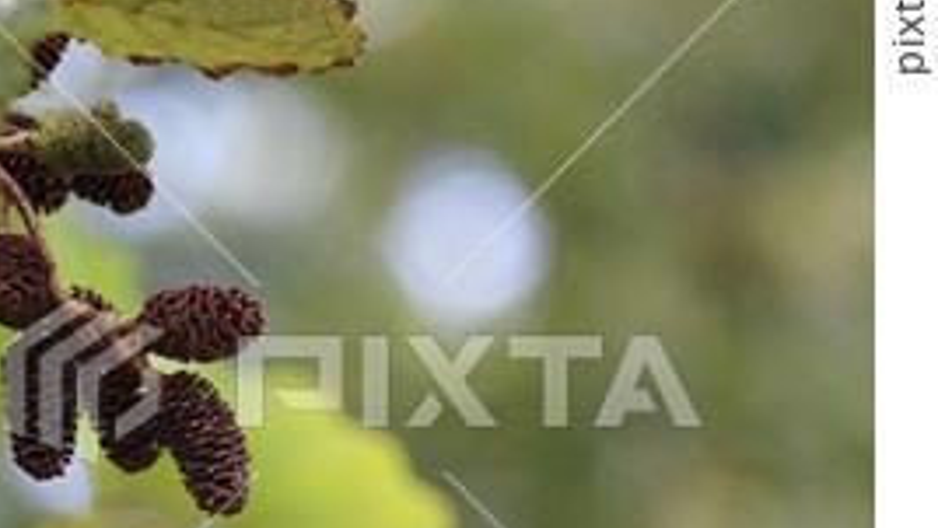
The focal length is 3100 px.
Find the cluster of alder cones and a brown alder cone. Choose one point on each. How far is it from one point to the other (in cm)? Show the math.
Cluster of alder cones: at (92, 330), depth ≈ 32.5 cm
Brown alder cone: at (204, 442), depth ≈ 32.7 cm
Difference in the image plane ≈ 1.7 cm
Depth difference = 32.7 - 32.5 = 0.2 cm
Straight-line distance = √(difference in the image plane² + depth difference²) = √(1.7² + 0.2²) = 1.7 cm
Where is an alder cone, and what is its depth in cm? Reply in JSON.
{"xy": [40, 403], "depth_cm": 32.7}
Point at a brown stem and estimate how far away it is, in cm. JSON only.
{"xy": [22, 211], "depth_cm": 32.6}
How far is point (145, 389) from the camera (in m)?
0.330
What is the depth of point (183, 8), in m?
0.347
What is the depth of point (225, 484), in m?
0.327
